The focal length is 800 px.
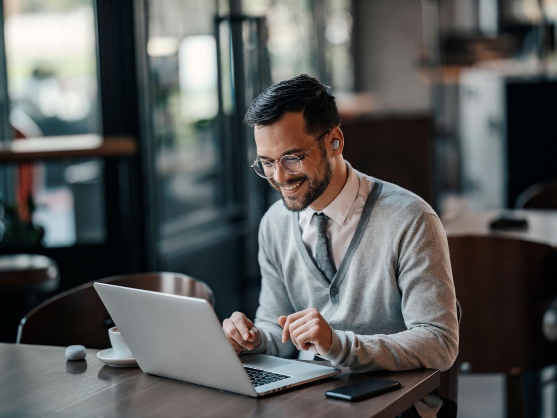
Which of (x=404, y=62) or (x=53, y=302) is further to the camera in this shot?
(x=404, y=62)

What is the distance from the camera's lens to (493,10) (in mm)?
10246

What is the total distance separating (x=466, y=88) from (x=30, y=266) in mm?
4224

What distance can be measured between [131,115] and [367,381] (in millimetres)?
2712

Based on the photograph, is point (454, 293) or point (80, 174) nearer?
point (454, 293)

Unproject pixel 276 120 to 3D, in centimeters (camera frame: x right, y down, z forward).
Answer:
(0, -18, 161)

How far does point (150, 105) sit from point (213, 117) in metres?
0.70

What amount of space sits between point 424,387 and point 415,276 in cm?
23

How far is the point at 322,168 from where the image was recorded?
65.6 inches

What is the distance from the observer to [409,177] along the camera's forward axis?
171 inches

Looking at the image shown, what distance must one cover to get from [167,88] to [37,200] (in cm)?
90

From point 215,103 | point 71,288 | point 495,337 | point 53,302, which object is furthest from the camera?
point 215,103

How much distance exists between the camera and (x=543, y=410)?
3.15 meters

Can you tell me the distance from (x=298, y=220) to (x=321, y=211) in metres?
0.09

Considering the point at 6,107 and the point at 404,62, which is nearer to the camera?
the point at 6,107

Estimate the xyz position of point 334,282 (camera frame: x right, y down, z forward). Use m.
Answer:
(0.12, 0.16, 1.69)

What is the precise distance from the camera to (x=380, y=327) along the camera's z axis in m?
1.66

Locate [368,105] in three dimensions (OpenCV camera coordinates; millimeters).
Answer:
(964, -1105, 8561)

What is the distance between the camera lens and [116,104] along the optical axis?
385 cm

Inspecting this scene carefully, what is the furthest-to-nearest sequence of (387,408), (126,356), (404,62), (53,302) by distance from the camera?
(404,62) → (53,302) → (126,356) → (387,408)

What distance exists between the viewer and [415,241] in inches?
62.2

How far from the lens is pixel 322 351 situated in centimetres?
142

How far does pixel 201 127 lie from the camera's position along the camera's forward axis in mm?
4602
